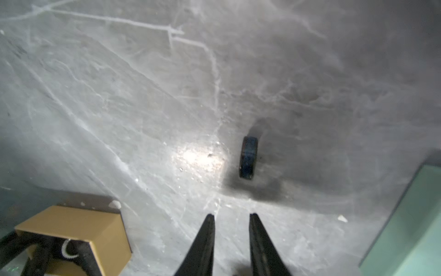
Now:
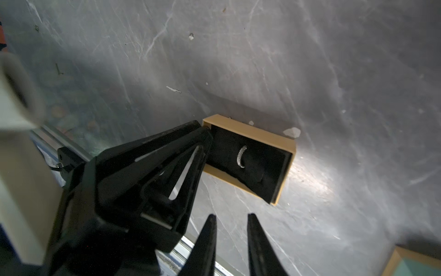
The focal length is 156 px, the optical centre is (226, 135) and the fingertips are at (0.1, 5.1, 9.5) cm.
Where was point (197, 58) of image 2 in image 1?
[11, 157]
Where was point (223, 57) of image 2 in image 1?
[31, 153]
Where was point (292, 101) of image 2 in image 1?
[99, 179]
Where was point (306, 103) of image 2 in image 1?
[110, 179]
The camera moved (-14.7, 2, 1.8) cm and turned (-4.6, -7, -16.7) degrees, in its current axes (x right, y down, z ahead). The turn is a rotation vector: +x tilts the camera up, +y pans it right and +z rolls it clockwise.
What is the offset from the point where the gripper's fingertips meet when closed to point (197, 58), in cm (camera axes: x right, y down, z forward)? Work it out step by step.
In image 1: (11, 157)
Lens distortion: small
With the camera's turn undone = (11, 157) rotated by (4.6, 7, 16.7) degrees = (61, 91)
Disparity in x = 61 − 197 = -136 px
Pixels from centre = 61 − 226 = -165 px
Depth = (focal length × move right − pixels from centre × move ahead) / disparity = (156 × (-14.7) − (-165) × 1.8) / (-136) = (-2293.2 − (-297)) / (-136) = -1996.2 / (-136) = 14.7 cm
Right of the camera ≈ -2.8 cm
Down from the camera ≈ -6.7 cm
From the fingertips = (right, down, depth) − fingertips = (-2.8, -6.7, 14.7) − (0.1, 5.1, 9.5) = (-2.9, -11.8, 5.2) cm
Would the fingertips close on that exact spot? no
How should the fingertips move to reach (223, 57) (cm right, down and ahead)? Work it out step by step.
In image 1: (31, 153)
Lens distortion: small
With the camera's turn undone = (31, 153) rotated by (4.6, 7, 16.7) degrees = (76, 92)
Disparity in x = 76 − 223 = -147 px
Pixels from centre = 76 − 226 = -150 px
Depth = (focal length × move right − pixels from centre × move ahead) / disparity = (156 × (-14.7) − (-150) × 1.8) / (-147) = (-2293.2 − (-270)) / (-147) = -2023.2 / (-147) = 13.8 cm
Right of the camera ≈ -0.3 cm
Down from the camera ≈ -6.3 cm
From the fingertips = (right, down, depth) − fingertips = (-0.3, -6.3, 13.8) − (0.1, 5.1, 9.5) = (-0.4, -11.4, 4.3) cm
Would the fingertips close on that exact spot? no
